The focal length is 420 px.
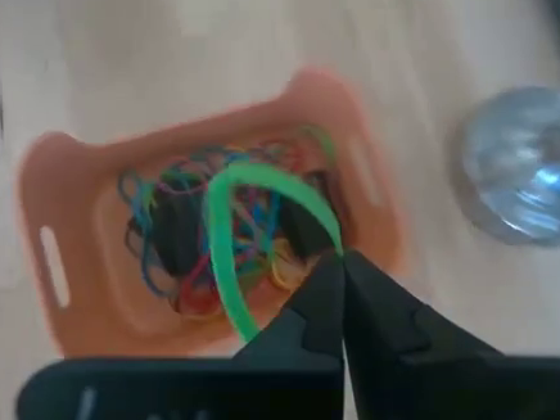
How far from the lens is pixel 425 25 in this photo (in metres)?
0.39

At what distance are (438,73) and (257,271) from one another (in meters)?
0.24

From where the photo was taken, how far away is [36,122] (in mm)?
320

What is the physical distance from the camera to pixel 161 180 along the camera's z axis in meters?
0.30

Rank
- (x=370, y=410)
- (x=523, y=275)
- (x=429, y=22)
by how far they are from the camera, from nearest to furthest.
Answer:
1. (x=370, y=410)
2. (x=523, y=275)
3. (x=429, y=22)

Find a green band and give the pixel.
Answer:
[252, 183]

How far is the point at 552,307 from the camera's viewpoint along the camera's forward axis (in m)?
0.34

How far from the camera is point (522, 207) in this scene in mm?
317

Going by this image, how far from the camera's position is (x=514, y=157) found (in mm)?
316

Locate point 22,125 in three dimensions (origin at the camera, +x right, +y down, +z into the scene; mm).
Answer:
(-195, -64, 318)

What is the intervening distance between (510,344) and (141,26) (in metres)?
0.40

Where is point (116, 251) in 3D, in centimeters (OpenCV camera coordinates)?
(-11.9, 3.0, 30.5)

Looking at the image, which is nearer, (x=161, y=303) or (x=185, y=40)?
(x=161, y=303)

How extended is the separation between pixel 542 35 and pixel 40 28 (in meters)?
0.46

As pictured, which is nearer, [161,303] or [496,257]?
[161,303]

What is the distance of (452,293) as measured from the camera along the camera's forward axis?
0.33 m

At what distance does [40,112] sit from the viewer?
322 millimetres
